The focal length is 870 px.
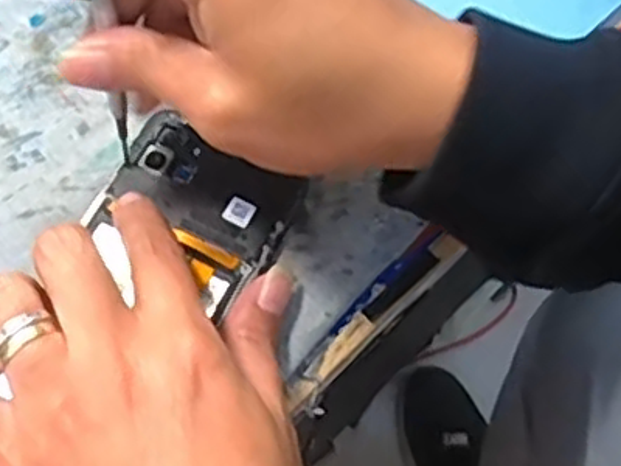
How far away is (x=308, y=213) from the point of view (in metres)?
0.354

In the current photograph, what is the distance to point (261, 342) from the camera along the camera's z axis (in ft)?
1.023

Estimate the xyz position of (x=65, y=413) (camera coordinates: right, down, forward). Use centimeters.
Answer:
(-7.1, 5.2, 25.6)

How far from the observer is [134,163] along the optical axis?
0.349 metres

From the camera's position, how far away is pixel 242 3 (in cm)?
24.1

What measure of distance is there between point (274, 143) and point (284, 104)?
0.050 feet

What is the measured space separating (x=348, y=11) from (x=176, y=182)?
0.403 ft

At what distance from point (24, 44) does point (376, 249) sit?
17.9 centimetres

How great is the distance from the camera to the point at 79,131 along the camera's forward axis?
1.176 ft

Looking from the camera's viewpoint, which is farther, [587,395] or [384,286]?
[587,395]

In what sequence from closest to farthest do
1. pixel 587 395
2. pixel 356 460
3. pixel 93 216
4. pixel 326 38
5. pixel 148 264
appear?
pixel 326 38 < pixel 148 264 < pixel 93 216 < pixel 587 395 < pixel 356 460

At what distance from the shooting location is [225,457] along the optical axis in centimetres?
25.5

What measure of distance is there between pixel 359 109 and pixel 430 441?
863 millimetres

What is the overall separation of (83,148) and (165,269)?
9.2 cm

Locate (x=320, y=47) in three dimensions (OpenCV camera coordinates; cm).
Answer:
(0.3, -5.4, 24.9)

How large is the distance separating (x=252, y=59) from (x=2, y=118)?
0.156 metres

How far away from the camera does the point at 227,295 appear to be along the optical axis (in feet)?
1.072

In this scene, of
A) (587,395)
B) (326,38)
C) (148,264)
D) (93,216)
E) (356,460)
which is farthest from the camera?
(356,460)

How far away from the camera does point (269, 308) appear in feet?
1.055

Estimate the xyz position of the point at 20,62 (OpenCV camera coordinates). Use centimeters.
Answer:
(-12.7, -7.4, 37.1)

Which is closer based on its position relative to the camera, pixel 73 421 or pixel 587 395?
pixel 73 421

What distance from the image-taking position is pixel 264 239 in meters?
0.341

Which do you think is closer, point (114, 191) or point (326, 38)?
point (326, 38)
